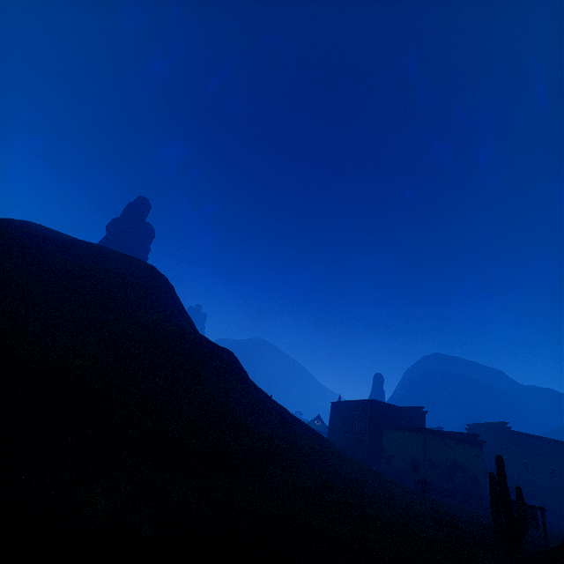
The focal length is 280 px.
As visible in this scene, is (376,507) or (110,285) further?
(110,285)

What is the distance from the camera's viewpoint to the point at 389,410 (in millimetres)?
52062

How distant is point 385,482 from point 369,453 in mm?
18868

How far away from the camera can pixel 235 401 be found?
29.5m

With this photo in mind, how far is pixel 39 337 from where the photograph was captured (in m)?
16.6

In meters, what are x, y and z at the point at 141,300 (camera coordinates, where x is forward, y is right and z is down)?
(35.12, -17.51, 2.25)

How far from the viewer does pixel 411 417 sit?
5275 centimetres

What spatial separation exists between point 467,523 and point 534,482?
40397mm

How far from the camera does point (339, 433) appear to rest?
57875 mm

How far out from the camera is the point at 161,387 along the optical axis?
19.2 meters

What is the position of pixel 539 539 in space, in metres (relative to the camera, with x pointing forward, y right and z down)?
(21.00, 19.20, 19.20)

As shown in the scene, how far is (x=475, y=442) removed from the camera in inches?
1689

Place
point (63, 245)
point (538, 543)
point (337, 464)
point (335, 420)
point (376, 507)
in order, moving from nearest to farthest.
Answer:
1. point (376, 507)
2. point (538, 543)
3. point (337, 464)
4. point (63, 245)
5. point (335, 420)

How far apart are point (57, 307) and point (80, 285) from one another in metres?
5.23

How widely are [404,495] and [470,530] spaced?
12.1 metres

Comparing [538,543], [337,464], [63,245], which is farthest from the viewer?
[63,245]

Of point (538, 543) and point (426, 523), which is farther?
point (538, 543)

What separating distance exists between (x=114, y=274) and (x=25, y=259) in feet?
30.8

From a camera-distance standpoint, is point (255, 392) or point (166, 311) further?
point (166, 311)

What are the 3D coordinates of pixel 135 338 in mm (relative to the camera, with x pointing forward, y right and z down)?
(23281, -12114, 4693)

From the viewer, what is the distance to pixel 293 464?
2128cm

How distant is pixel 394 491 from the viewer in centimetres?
2827

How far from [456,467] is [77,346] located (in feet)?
159
